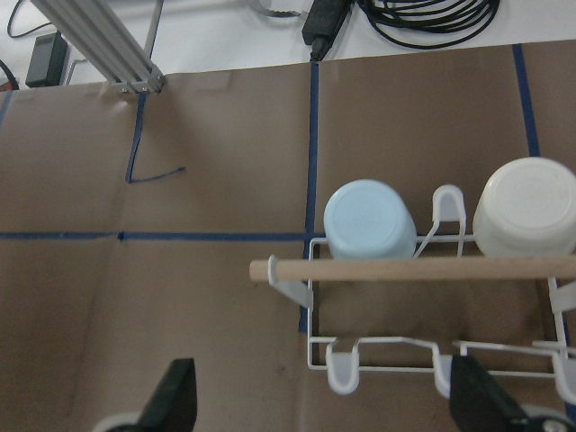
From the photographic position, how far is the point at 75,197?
1.802ft

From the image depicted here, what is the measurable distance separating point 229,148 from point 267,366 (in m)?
0.263

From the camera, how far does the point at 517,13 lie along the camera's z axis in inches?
22.99

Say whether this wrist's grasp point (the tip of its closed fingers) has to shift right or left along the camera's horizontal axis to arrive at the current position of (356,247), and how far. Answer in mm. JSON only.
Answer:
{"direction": "right", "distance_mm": 35}

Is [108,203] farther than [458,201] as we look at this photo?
Yes

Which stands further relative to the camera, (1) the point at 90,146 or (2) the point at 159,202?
(1) the point at 90,146

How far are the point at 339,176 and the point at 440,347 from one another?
20.8 centimetres

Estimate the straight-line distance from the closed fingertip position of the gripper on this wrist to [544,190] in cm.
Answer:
20.7

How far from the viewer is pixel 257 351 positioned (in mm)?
433

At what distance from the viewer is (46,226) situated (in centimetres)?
54.5

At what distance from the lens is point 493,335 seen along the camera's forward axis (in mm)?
390

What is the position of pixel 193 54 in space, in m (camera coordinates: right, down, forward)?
(-0.158, -0.266, 0.688)

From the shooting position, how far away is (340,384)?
0.909ft

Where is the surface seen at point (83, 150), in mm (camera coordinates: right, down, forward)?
(-283, -90, 573)

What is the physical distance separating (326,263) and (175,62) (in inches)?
21.71

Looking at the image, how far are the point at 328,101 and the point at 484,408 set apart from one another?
442 mm

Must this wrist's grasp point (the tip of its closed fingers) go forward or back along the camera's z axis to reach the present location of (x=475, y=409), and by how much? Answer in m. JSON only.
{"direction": "back", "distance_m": 0.034}

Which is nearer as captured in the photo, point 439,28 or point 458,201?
point 458,201

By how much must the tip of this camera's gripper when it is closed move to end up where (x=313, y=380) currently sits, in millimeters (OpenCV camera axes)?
(12, 104, 252)

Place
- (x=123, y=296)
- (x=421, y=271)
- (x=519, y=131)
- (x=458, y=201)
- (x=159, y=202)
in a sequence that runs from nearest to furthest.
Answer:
(x=421, y=271) → (x=458, y=201) → (x=519, y=131) → (x=123, y=296) → (x=159, y=202)

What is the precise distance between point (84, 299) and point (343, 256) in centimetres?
34.8

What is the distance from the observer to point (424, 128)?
0.476 metres

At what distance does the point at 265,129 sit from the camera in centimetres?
52.1

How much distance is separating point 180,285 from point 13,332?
0.219 meters

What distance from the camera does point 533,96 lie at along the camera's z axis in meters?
0.460

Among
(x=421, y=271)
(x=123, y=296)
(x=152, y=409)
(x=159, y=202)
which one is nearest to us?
(x=152, y=409)

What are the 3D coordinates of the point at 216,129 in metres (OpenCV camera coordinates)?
(-0.094, -0.112, 0.537)
